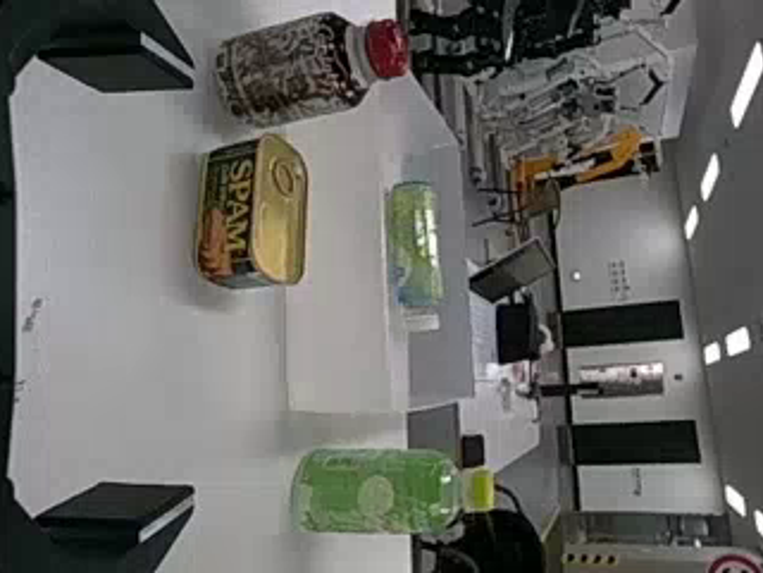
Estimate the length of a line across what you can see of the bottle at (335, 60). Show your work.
Actual span ≈ 13.1 cm
Opposite edges: (221, 87), (407, 44)
Span in the image = √((407 − 221)² + (87 − 44)²) = 191 px
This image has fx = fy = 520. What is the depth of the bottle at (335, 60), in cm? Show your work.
Depth = focal length × actual span / span in the image = 520 × 13.1 / 191 = 35.7 cm
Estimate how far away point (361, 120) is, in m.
0.412
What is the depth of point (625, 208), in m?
8.448
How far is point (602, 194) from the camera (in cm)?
854.7
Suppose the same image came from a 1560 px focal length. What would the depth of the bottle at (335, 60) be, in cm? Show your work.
Depth = focal length × actual span / span in the image = 1560 × 13.1 / 191 = 107.0 cm
